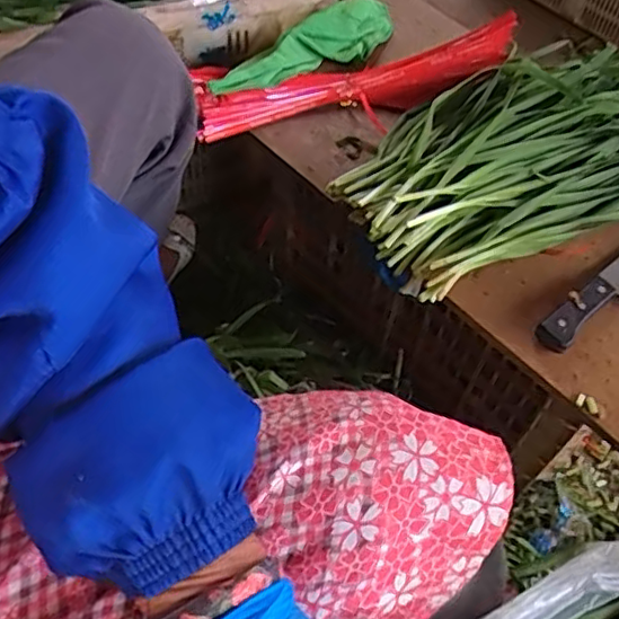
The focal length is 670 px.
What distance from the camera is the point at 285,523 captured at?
0.343m

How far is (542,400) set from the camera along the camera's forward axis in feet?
2.093

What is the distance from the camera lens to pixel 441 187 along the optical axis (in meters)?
0.579

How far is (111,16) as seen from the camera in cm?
52.8

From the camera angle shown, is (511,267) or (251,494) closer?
(251,494)

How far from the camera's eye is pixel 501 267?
0.615 metres

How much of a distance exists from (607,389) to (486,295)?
0.134m

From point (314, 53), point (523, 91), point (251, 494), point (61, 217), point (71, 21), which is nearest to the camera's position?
point (61, 217)

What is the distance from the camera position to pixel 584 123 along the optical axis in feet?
2.147

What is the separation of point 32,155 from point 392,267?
0.373m

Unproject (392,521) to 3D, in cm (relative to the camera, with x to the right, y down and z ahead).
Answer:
(4.3, 10.8, 34.3)

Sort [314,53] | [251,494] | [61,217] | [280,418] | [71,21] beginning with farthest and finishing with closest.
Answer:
[314,53] > [71,21] > [280,418] > [251,494] > [61,217]

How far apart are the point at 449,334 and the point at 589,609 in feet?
1.035

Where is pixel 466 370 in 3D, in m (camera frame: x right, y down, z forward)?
(0.167, 0.064, 0.705)

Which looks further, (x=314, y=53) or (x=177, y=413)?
(x=314, y=53)

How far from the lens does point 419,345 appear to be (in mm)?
753

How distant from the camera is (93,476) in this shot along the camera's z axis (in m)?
0.290

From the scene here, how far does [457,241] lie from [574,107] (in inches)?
8.03

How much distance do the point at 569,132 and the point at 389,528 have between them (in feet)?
1.529

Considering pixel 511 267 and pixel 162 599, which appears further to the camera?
pixel 511 267

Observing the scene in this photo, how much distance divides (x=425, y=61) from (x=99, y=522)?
0.619m

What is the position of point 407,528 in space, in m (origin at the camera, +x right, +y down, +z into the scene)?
(0.051, 0.113, 0.348)

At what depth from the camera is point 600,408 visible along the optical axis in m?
0.537
